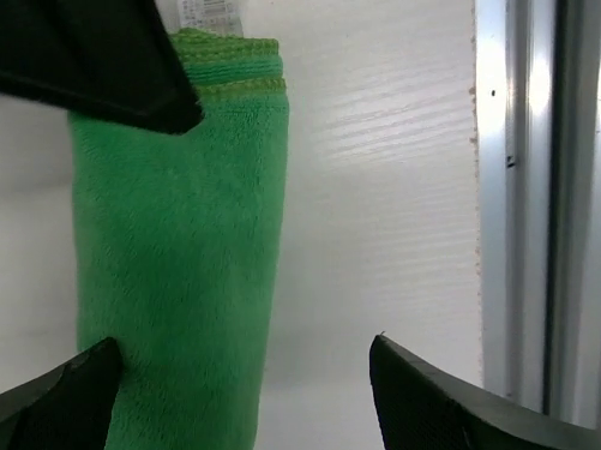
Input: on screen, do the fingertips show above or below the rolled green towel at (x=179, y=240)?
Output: below
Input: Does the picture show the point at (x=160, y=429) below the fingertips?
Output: yes
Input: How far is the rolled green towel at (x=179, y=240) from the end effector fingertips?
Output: 3.7 cm
